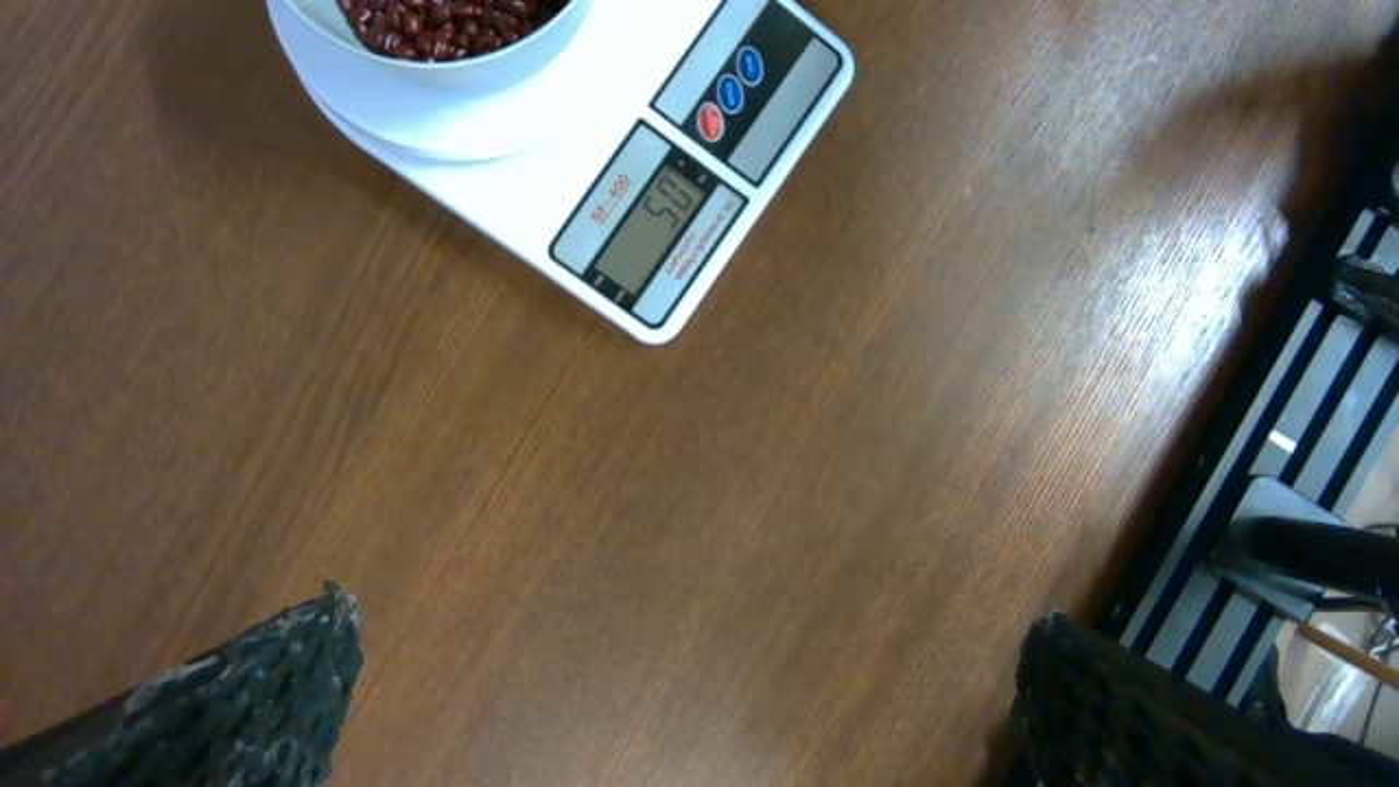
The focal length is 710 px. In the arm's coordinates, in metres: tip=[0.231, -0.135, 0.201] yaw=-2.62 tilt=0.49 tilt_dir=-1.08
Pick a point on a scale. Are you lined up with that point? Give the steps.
Scale: pixel (615, 165)
Where the gripper would land: (688, 490)
Error right in the picture: about -0.032 m
Error up in the picture: about 0.133 m
Picture right, in the arm's axes = (cos(yaw), sin(yaw)) = (cos(-2.62), sin(-2.62)) = (-0.867, -0.498)
Picture up, in the arm's axes = (-sin(yaw), cos(yaw)) = (0.498, -0.867)
Move = error right * picture right + error up * picture up = -0.032 * (-0.867, -0.498) + 0.133 * (0.498, -0.867) = (0.094, -0.099) m
New position = tip + move = (0.231, -0.135) + (0.094, -0.099) = (0.325, -0.234) m
Length of the move = sqrt(0.094^2 + (-0.099)^2) = 0.137 m
Lined up (within 0.02 m)? 0.137 >= 0.02, so no
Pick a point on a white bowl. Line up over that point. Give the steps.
White bowl: pixel (488, 73)
Where the gripper would land: (688, 490)
Error right in the picture: about -0.069 m
Error up in the picture: about 0.145 m
Picture right, in the arm's axes = (cos(yaw), sin(yaw)) = (cos(-2.62), sin(-2.62)) = (-0.867, -0.498)
Picture up, in the arm's axes = (-sin(yaw), cos(yaw)) = (0.498, -0.867)
Move = error right * picture right + error up * picture up = -0.069 * (-0.867, -0.498) + 0.145 * (0.498, -0.867) = (0.132, -0.091) m
New position = tip + move = (0.231, -0.135) + (0.132, -0.091) = (0.363, -0.226) m
Length of the move = sqrt(0.132^2 + (-0.091)^2) = 0.160 m
Lined up before the move (within 0.02 m)? 0.160 >= 0.02, so no
